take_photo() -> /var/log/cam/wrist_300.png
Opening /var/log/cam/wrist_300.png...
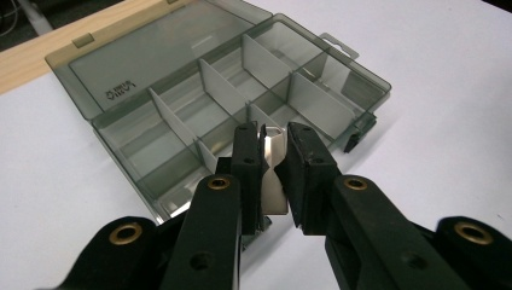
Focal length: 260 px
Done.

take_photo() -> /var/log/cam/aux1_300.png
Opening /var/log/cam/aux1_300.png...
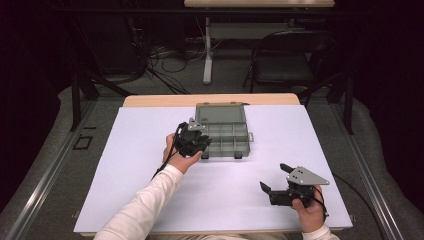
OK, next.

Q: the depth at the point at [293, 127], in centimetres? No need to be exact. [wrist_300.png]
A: 10
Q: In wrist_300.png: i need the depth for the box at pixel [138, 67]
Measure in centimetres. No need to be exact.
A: 26
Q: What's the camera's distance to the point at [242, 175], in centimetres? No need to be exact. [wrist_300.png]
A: 8
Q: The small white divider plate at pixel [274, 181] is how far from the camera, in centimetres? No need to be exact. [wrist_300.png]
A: 9
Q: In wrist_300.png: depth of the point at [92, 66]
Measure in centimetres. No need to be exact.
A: 25
